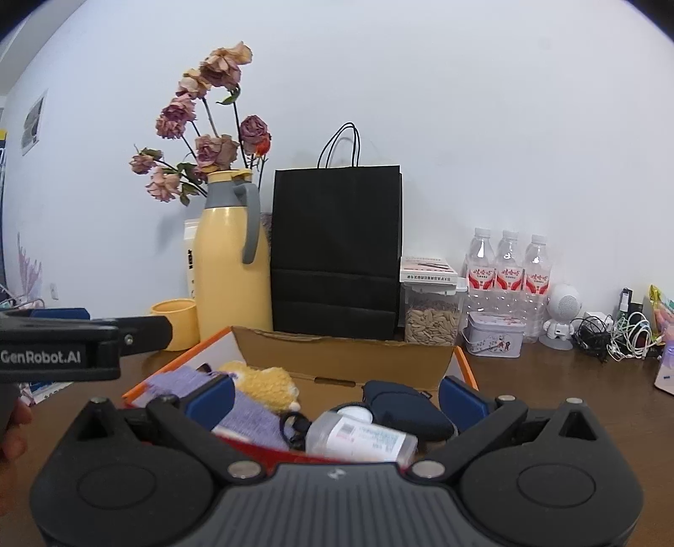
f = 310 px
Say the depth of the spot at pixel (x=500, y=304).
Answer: Its depth is about 568 mm.
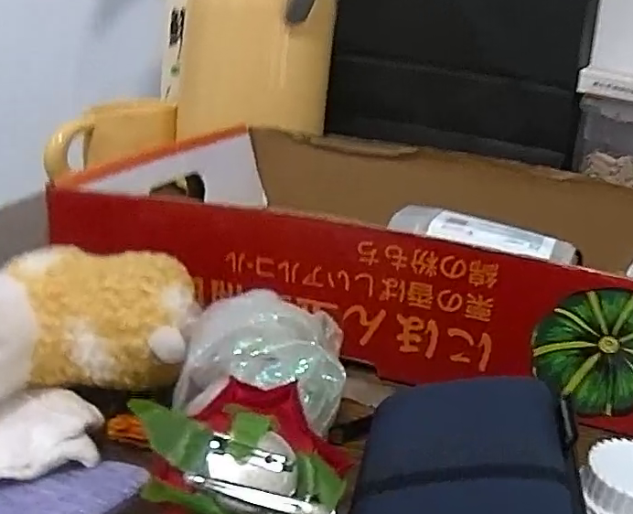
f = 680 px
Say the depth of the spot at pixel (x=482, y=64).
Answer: Its depth is about 628 mm.
